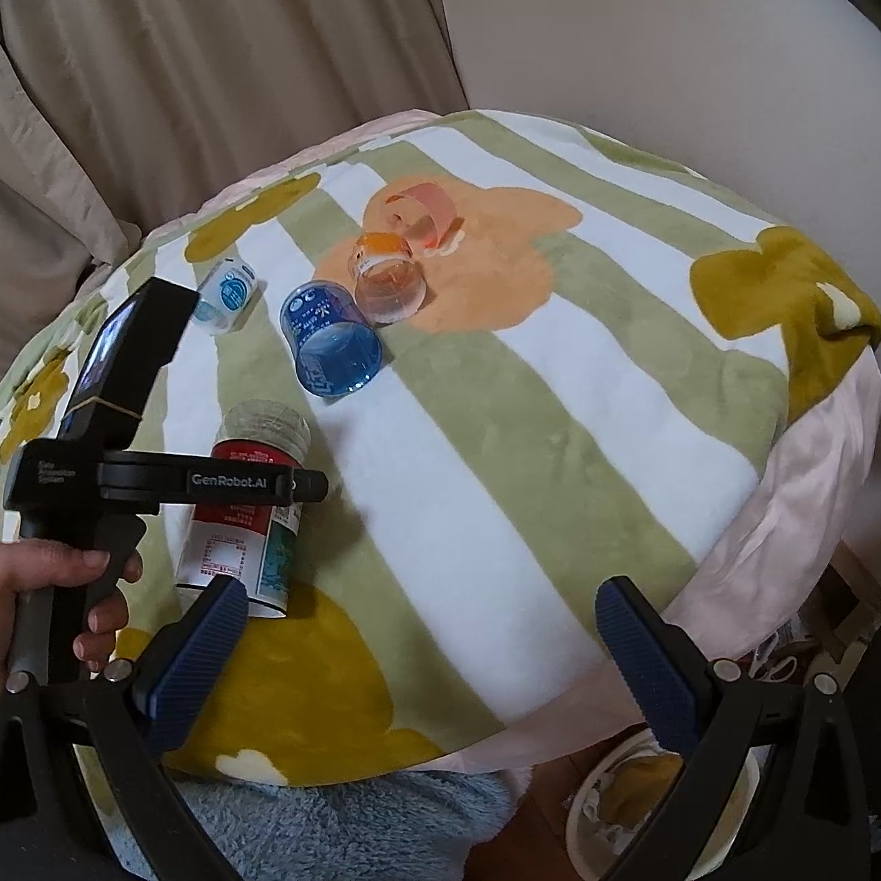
I'm wondering whether the blue cup located at x=336, y=350 is less wide than 140 mm.
yes
camera to the blue cup located at x=336, y=350 distance pls
(in millimetres)
281
